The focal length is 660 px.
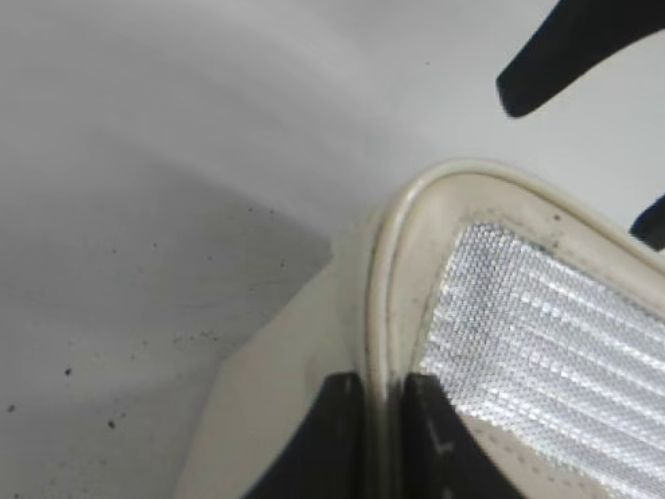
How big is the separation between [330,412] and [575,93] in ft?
1.07

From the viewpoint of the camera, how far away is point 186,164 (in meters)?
0.28

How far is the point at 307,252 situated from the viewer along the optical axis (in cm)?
28.2

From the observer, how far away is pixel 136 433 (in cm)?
23.5

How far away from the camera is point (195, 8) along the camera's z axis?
1.001 feet

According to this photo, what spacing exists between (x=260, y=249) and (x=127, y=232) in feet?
0.17

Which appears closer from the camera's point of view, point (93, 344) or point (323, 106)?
point (93, 344)

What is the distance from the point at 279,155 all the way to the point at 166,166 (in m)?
0.05

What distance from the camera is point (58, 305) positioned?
24.2 centimetres

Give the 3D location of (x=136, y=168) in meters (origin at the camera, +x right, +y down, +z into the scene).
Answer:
(-0.078, -0.032, 0.269)

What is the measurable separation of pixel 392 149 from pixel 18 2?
16.9cm

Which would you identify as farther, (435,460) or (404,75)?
(404,75)

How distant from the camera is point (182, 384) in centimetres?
24.6

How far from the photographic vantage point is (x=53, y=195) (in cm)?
25.5

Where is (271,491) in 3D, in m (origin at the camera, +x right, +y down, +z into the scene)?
(-0.007, 0.029, 0.081)

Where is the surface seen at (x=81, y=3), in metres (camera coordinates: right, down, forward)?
(-0.106, -0.104, 0.286)

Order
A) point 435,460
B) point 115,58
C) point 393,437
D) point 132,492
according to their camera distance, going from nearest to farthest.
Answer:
1. point 435,460
2. point 393,437
3. point 132,492
4. point 115,58

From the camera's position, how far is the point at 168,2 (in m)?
0.30

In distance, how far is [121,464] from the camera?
0.23m

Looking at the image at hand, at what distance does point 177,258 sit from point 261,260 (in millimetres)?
34

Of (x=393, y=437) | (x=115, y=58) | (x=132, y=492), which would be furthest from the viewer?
(x=115, y=58)

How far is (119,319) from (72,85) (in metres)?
0.10

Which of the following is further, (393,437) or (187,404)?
(187,404)
